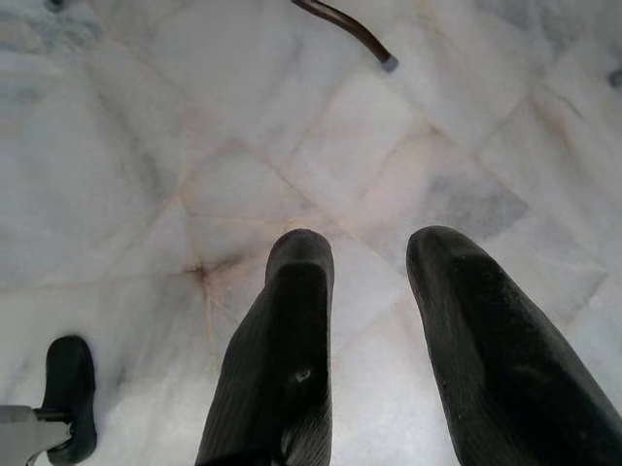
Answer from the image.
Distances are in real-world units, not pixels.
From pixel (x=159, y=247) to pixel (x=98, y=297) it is 127 mm.
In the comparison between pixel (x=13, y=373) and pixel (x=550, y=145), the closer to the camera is pixel (x=13, y=373).
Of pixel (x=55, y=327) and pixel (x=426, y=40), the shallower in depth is pixel (x=55, y=327).
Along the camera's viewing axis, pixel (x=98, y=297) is 642 mm out.
